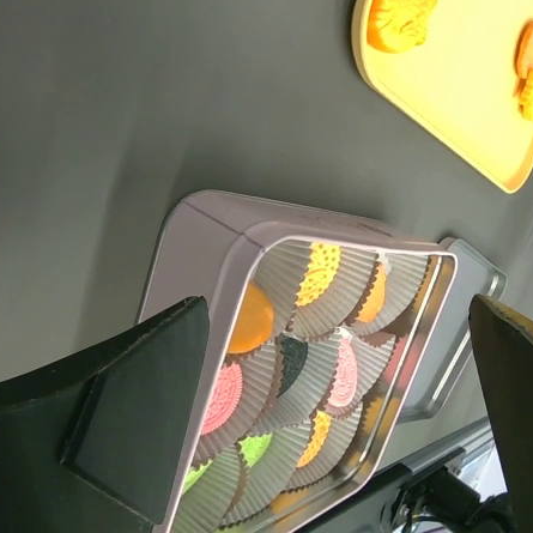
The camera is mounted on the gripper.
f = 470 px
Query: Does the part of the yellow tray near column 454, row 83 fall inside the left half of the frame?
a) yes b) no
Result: b
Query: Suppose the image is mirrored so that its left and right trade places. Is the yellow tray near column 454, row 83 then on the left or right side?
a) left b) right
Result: a
